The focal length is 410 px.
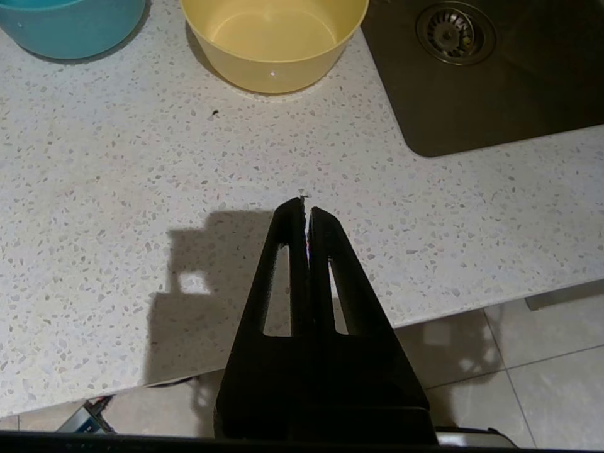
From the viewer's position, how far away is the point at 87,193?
0.249 meters

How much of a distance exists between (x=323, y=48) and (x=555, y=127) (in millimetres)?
174

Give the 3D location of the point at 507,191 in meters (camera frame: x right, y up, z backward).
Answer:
(0.136, 0.023, -0.285)

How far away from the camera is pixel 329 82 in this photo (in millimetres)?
301

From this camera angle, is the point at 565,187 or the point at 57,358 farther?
the point at 565,187

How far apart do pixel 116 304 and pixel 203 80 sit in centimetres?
16.6

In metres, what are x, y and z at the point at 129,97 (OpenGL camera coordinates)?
(-0.121, 0.090, -0.277)

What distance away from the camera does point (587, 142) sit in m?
0.308

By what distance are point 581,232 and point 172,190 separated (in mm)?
265

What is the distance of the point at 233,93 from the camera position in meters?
0.288

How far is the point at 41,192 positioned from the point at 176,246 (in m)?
0.096

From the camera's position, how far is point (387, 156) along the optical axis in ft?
0.930

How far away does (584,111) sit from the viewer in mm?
313

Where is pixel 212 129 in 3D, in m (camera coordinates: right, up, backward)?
(-0.062, 0.066, -0.276)

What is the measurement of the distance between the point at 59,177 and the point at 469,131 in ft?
0.910

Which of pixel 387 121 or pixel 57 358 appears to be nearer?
pixel 57 358

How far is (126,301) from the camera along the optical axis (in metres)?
0.230

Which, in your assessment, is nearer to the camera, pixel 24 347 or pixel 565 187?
pixel 24 347

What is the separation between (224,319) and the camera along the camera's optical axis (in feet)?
0.767

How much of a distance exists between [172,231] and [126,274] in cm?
3.7

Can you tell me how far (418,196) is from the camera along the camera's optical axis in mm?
275
